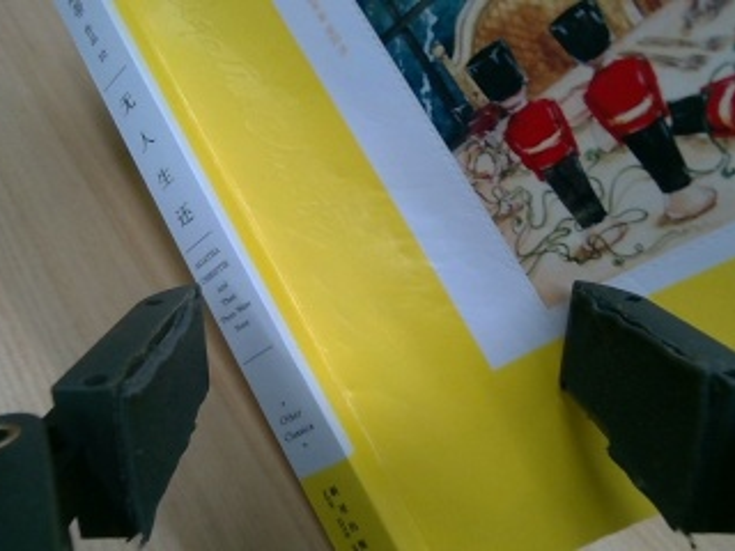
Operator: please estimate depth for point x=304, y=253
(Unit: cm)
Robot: The depth is 12.7 cm.
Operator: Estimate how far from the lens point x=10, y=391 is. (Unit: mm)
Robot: Its depth is about 130 mm.
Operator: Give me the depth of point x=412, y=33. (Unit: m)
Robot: It's roughly 0.132 m from the lens.
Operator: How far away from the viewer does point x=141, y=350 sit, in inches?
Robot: Its depth is about 2.7 in.
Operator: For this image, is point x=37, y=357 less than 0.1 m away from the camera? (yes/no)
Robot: no
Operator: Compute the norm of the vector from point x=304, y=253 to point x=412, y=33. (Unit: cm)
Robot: I get 6.5 cm.
